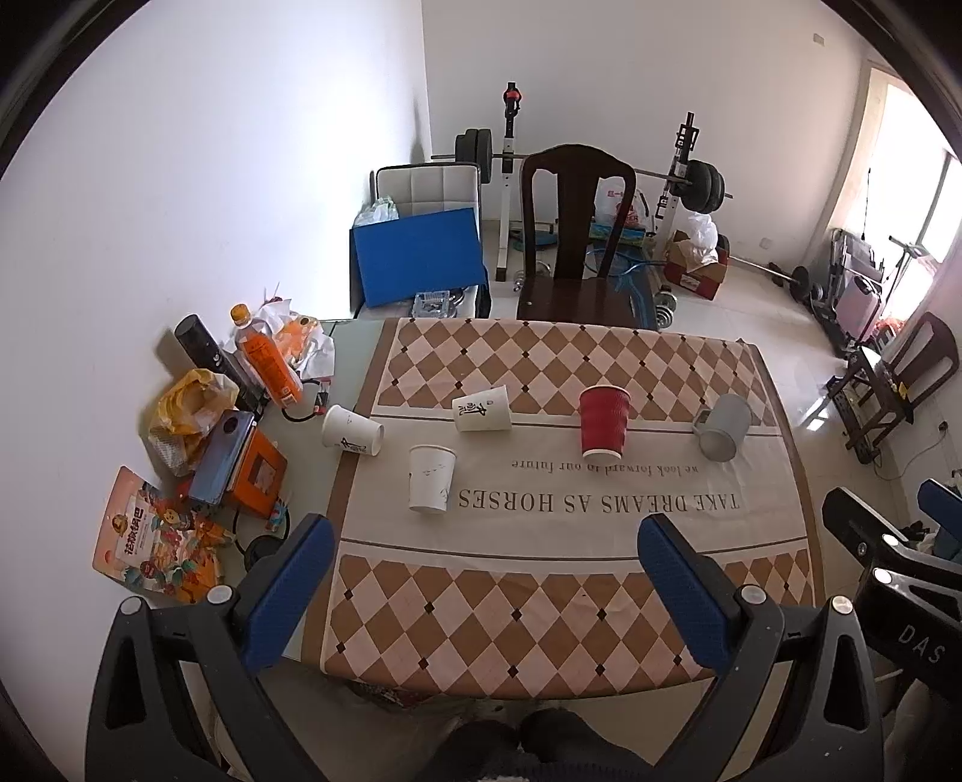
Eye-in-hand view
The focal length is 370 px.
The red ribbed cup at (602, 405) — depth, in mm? 556 mm
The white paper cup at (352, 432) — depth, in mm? 558 mm
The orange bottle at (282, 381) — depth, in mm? 597 mm
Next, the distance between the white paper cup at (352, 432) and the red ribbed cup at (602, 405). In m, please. 0.394 m
